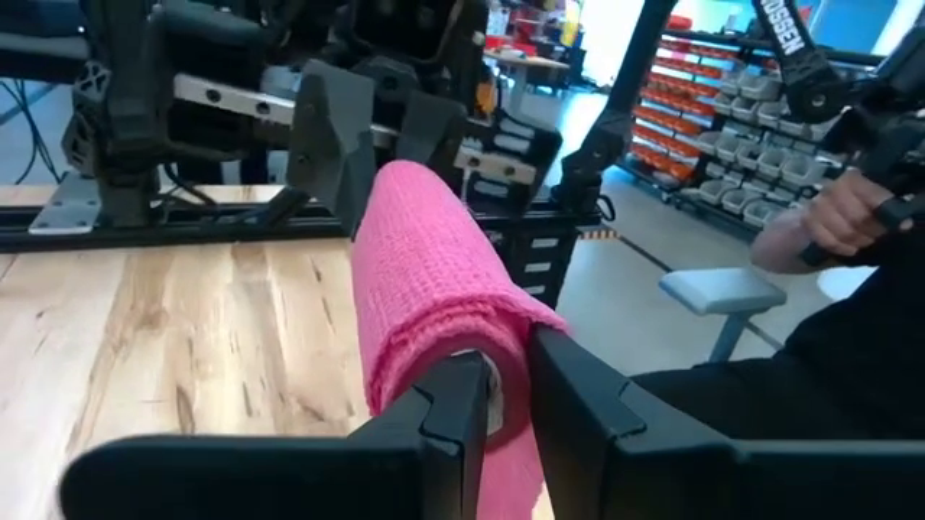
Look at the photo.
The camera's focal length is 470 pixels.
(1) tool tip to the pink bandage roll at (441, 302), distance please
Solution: I'd put it at 2.4 cm.
